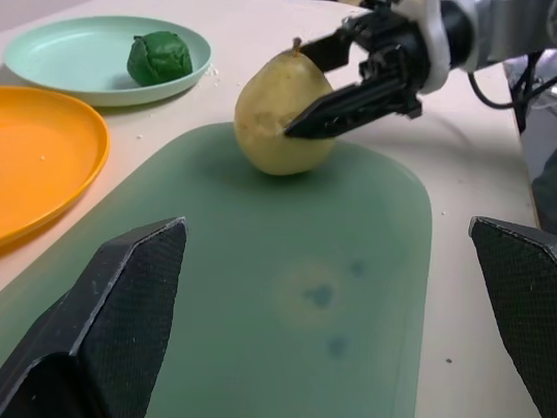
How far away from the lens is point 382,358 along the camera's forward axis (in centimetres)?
19.9

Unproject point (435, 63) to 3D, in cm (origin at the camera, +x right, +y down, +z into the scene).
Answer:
(9.7, -9.0, 24.6)

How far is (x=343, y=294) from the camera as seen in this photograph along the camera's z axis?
0.741ft

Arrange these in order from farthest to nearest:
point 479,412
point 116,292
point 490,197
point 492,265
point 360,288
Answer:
point 490,197, point 360,288, point 479,412, point 492,265, point 116,292

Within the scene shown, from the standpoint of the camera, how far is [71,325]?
0.060 m

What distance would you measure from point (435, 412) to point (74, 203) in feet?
0.794

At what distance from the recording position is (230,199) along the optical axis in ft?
0.913

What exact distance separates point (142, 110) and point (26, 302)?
0.695 feet

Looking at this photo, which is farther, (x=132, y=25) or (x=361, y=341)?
(x=132, y=25)

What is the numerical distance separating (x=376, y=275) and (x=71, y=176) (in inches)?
8.52

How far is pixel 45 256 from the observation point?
9.33 inches

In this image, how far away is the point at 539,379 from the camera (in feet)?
0.243

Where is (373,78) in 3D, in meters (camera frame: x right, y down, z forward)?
(0.059, -0.082, 0.250)

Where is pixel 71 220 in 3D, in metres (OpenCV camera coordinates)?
(-0.129, 0.007, 0.259)

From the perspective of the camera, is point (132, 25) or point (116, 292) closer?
point (116, 292)

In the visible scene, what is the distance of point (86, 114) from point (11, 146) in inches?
2.29

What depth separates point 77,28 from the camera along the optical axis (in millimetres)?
461

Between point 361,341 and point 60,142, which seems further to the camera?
point 60,142

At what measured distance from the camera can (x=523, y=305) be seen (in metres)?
0.078

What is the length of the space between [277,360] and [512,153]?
11.22 inches

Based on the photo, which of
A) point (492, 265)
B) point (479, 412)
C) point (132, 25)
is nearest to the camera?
point (492, 265)

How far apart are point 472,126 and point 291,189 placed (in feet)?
0.680

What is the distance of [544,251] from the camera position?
71mm
